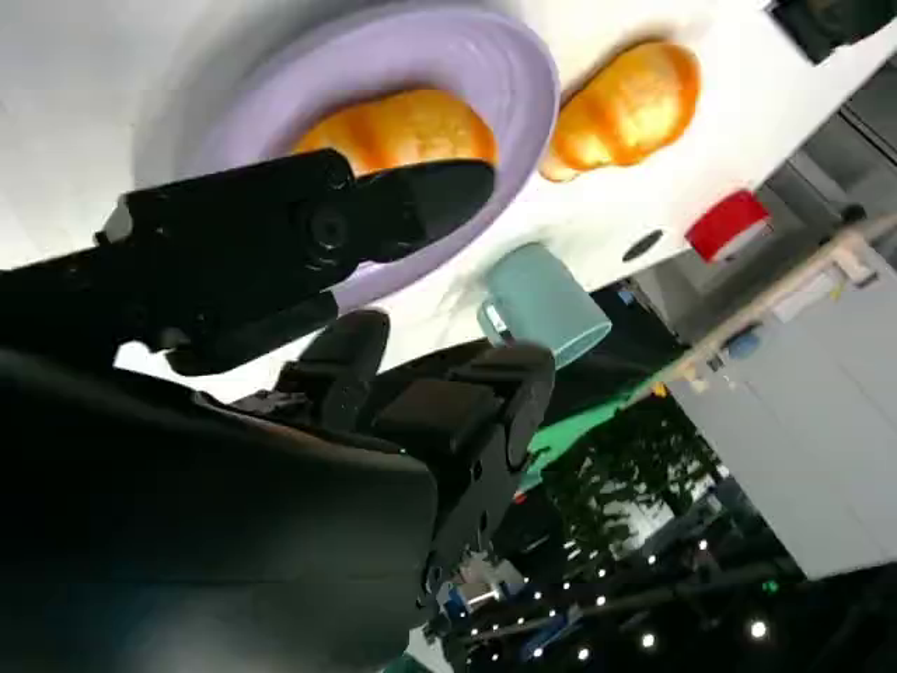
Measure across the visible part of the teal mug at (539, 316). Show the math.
Actual span ≈ 11.6 cm
Edge pixels: (494, 263), (576, 361)
Span in the image = √((576 - 494)² + (361 - 263)²) = 128 px
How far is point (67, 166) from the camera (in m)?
0.19
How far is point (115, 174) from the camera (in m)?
0.20
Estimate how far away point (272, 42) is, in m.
0.19
